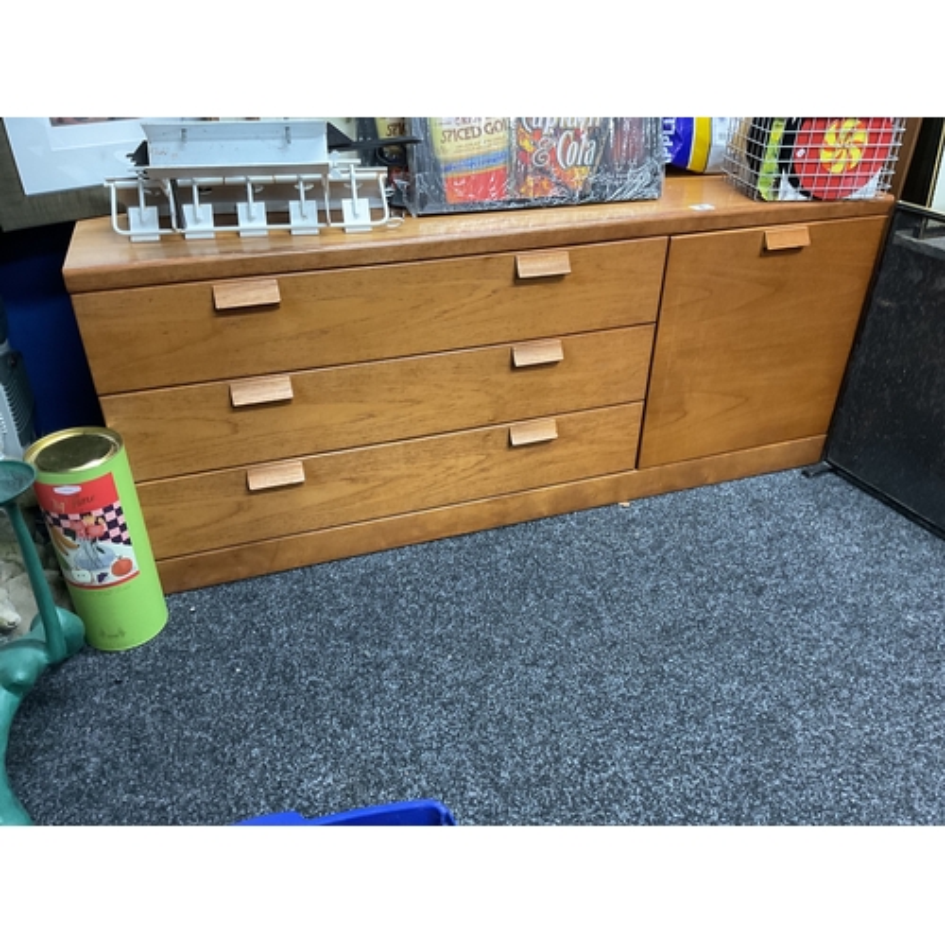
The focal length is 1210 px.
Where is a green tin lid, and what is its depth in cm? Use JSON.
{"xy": [74, 450], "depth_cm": 193.2}
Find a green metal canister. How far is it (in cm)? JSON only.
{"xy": [99, 535], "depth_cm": 193.0}
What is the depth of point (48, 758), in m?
1.858
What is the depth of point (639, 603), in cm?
214.4
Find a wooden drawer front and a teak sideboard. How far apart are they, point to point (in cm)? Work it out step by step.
Wooden drawer front: at (361, 312), depth ≈ 200.6 cm
Teak sideboard: at (462, 369), depth ≈ 212.3 cm
Difference in the image plane ≈ 18.5 cm
Depth difference = 212.3 - 200.6 = 11.7 cm
Distance = sqrt(difference in the image plane^2 + depth difference^2) = sqrt(18.5^2 + 11.7^2) = 21.9 cm
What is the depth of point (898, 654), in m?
2.044
